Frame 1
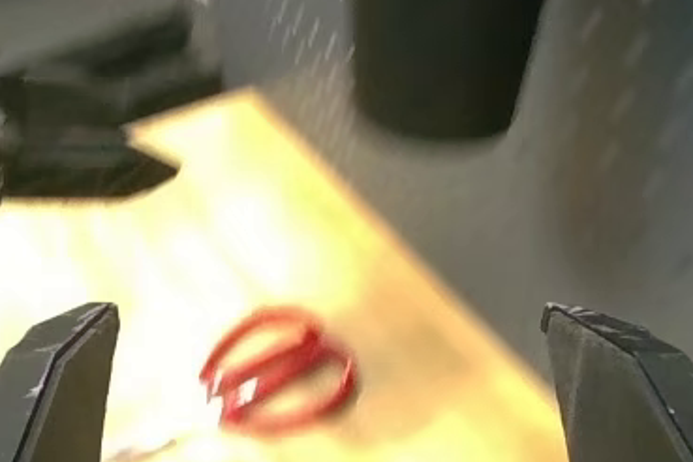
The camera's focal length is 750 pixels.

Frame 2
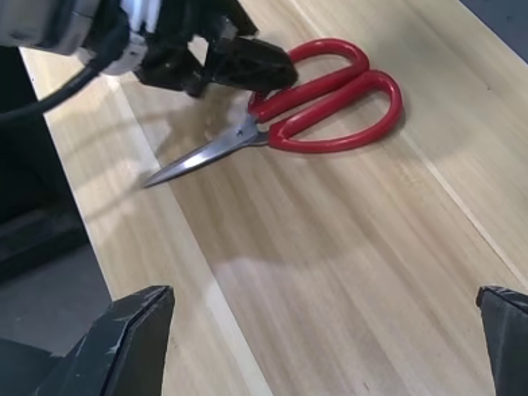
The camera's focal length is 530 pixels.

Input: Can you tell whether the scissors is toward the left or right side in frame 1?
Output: left
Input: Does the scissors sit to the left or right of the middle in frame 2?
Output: right
